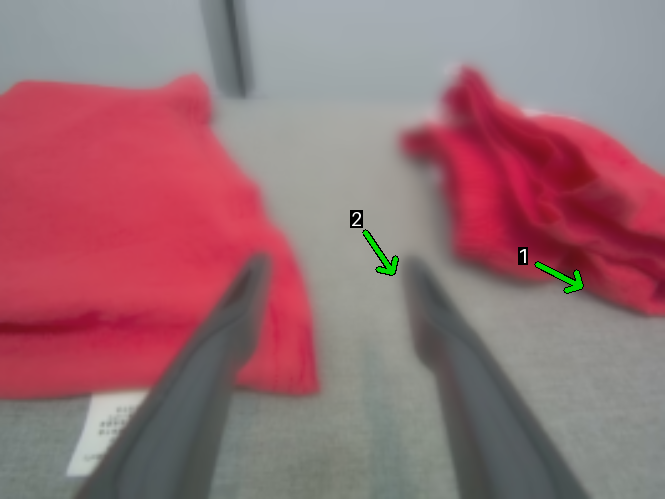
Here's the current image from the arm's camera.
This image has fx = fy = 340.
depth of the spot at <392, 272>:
16.5 cm
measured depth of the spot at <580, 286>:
16.4 cm
